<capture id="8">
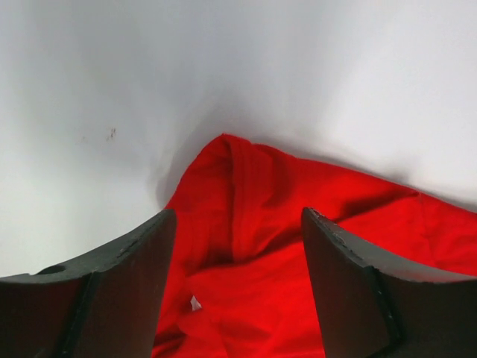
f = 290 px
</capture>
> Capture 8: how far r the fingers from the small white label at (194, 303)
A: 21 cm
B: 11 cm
B
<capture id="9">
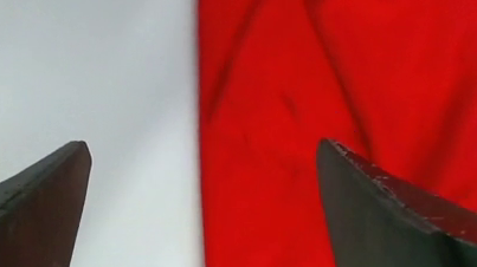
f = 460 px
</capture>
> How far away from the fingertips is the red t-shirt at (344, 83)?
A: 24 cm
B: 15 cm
B
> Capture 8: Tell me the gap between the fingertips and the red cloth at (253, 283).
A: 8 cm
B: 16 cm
A
